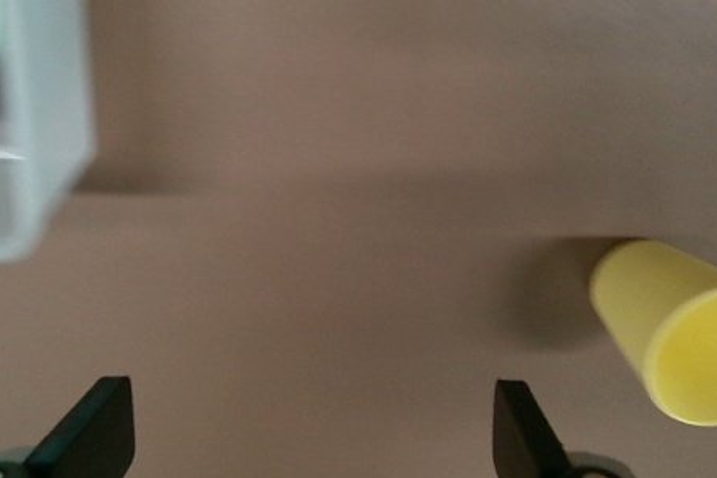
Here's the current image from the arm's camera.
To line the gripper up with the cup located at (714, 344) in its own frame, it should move 0.206 m to the right and 0.038 m down.
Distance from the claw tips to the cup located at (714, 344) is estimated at 0.264 m.
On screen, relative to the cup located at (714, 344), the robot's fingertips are lower.
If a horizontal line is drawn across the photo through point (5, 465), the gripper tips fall above it.
